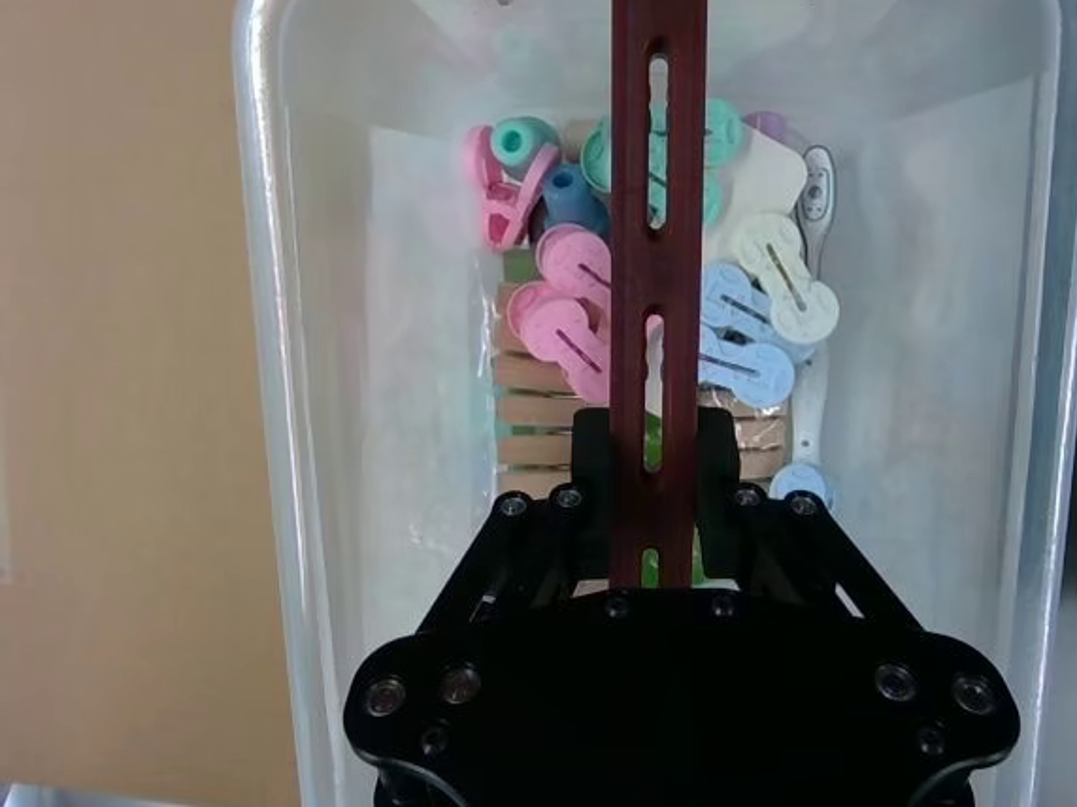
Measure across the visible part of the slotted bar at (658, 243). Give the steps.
True size ~ 1.9 cm
Edges: (611, 243), (700, 244)
Apparent size = sqrt((700 - 611)**2 + (244 - 243)**2) = 89 px
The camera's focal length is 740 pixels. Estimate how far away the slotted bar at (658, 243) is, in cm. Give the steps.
Depth = focal length * true size / apparent size = 740 * 1.9 / 89 = 15.8 cm
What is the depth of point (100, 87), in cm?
37.8
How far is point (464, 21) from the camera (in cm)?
22.3
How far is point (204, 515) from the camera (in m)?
0.42
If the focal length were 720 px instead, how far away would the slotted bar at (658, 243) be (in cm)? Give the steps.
Depth = focal length * true size / apparent size = 720 * 1.9 / 89 = 15.4 cm
